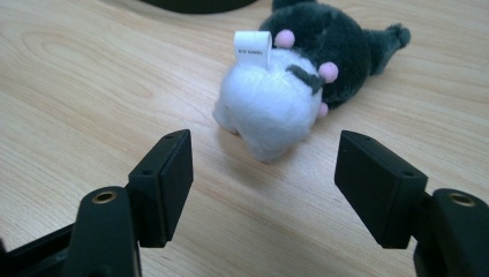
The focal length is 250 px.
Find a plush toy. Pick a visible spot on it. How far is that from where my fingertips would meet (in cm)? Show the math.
Where the fingertips would meet: pixel (263, 153), depth ≈ 11.2 cm
Plush toy: pixel (328, 53), depth ≈ 13.2 cm
Forward = object depth − fingertip depth = 13.2 − 11.2 = 2.0 cm
Right of the fingertips ≈ 3.6 cm
Down from the fingertips ≈ -5.1 cm
Distance = √(forward² + right² + down²) = √(2.0² + 3.6² + (-5.1)²) = 6.6 cm
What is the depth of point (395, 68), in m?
0.19
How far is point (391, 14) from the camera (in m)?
0.21
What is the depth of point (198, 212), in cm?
13.9
